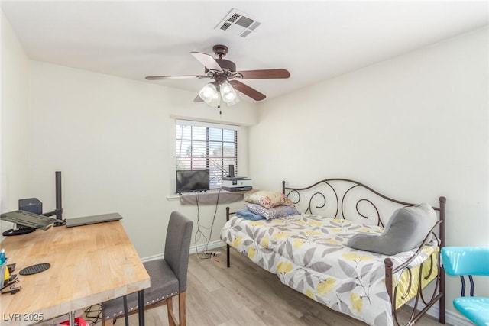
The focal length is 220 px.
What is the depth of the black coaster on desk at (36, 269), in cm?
101.1
